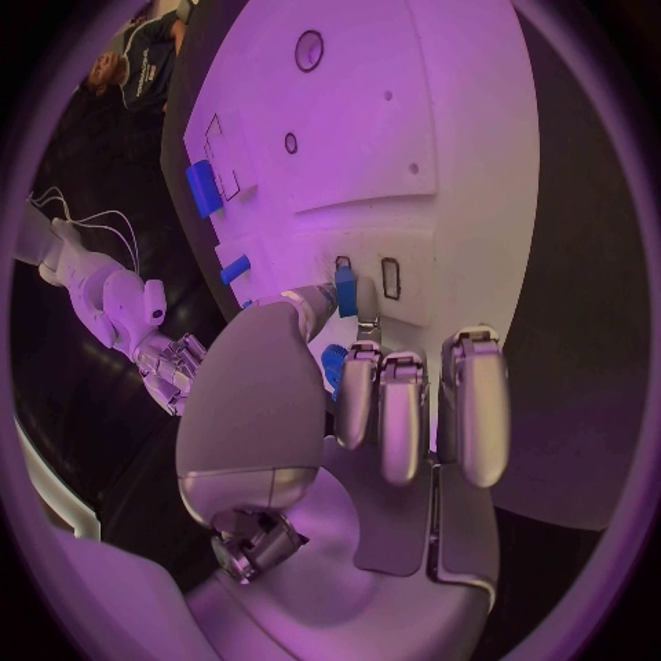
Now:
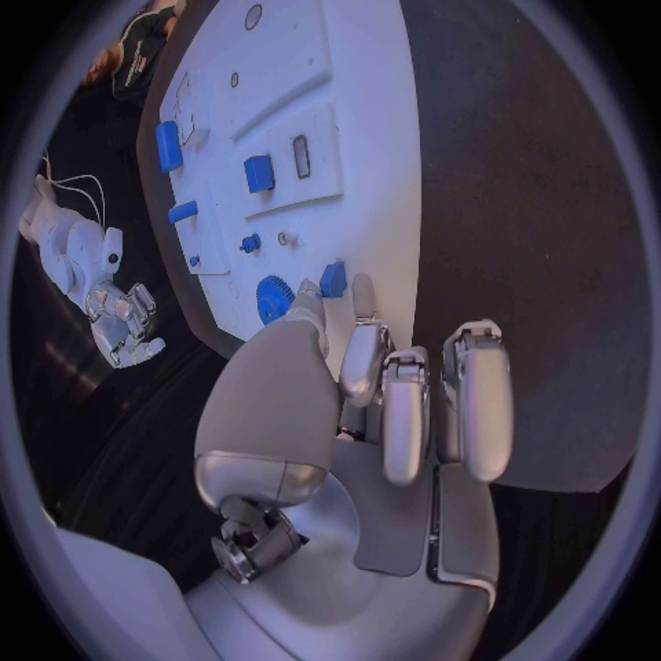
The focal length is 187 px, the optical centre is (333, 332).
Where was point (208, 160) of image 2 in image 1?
[259, 217]
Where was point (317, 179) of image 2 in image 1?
[407, 306]
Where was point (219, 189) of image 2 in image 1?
[277, 253]
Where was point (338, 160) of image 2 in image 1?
[431, 295]
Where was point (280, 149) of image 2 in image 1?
[363, 260]
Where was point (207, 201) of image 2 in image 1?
[261, 259]
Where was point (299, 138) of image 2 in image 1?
[390, 260]
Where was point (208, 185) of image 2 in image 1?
[261, 243]
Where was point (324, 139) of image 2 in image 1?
[420, 273]
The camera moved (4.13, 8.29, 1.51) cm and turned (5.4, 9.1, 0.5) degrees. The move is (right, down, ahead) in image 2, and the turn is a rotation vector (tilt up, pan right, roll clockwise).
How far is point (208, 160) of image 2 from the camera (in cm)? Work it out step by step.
Same point in image 1: (259, 217)
Lens distortion: too large to triangulate
Depth by eye ≈ 15.4 cm
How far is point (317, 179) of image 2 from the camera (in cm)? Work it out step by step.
Same point in image 1: (407, 306)
Lens distortion: too large to triangulate
Depth by eye ≈ 11.3 cm
